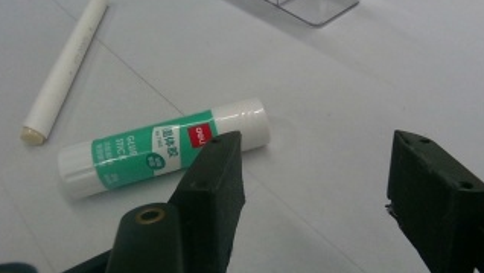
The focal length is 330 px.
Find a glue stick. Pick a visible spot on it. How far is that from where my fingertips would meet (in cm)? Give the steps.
Where the fingertips would meet: pixel (313, 157), depth ≈ 11.2 cm
Glue stick: pixel (105, 163), depth ≈ 15.0 cm
Forward = object depth - fingertip depth = 15.0 - 11.2 = 3.8 cm
Right of the fingertips ≈ -9.1 cm
Down from the fingertips ≈ 0.5 cm
Straight-line distance = √(forward² + right² + down²) = √(3.8² + (-9.1)² + 0.5²) = 9.9 cm
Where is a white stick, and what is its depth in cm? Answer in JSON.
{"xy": [41, 116], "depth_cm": 18.1}
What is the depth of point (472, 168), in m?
0.176
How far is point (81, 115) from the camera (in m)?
0.196
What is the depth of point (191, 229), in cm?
7.2
